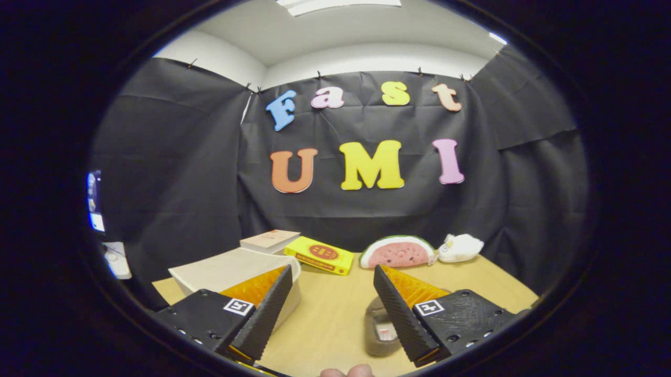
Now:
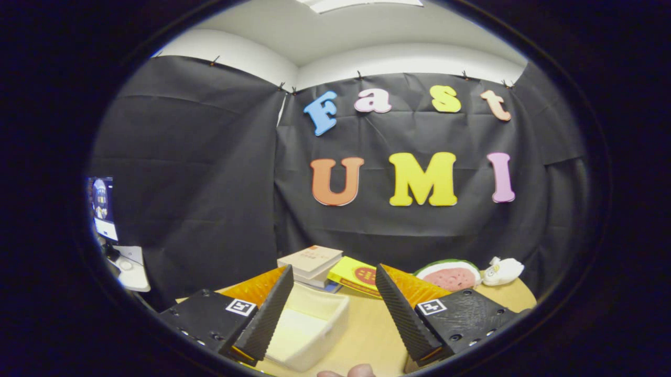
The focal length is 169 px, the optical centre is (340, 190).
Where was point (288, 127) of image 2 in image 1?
[250, 124]
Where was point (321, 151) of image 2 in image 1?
[279, 144]
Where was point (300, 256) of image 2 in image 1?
[260, 237]
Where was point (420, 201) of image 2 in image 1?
[369, 184]
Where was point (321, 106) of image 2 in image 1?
[282, 104]
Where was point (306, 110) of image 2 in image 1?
[268, 108]
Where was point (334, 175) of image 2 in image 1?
[291, 165]
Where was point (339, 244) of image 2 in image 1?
[297, 227]
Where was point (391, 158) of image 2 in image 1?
[341, 147]
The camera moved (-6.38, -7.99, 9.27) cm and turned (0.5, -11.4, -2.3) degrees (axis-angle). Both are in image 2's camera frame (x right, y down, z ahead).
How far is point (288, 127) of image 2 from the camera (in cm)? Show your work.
Match in image 1: (250, 124)
Lens distortion: too large to triangulate
Estimated depth ~ 113.6 cm
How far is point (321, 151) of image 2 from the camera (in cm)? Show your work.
Match in image 1: (279, 144)
Lens distortion: too large to triangulate
Estimated depth ~ 105.2 cm
